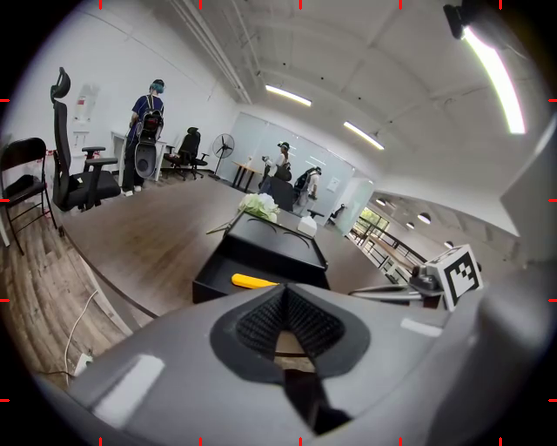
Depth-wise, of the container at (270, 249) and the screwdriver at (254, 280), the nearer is the screwdriver.
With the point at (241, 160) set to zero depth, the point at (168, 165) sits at -1.56 m.
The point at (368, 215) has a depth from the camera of 4.53 m.
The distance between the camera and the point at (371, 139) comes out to 2.42 m.
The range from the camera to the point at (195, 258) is 0.24 m.
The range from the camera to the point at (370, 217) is 4.52 m.
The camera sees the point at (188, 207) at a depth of 0.39 m.
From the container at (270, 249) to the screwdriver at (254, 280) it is 0.07 m.
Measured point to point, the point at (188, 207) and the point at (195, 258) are 0.24 m apart.
